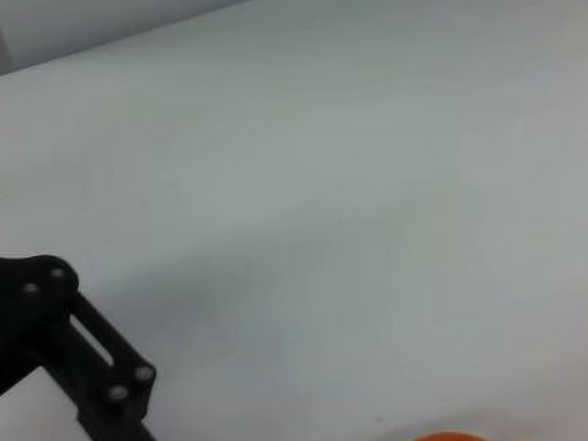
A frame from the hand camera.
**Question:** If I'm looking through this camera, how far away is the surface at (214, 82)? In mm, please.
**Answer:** 618 millimeters.

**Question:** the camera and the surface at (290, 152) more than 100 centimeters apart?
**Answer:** No.

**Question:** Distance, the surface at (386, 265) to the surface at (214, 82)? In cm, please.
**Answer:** 23.9 centimeters.

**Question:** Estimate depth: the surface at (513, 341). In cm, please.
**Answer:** 38.8 centimeters.

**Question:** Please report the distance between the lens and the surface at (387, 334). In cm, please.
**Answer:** 40.2 centimeters.

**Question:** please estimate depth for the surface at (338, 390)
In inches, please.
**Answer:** 15.0 inches.

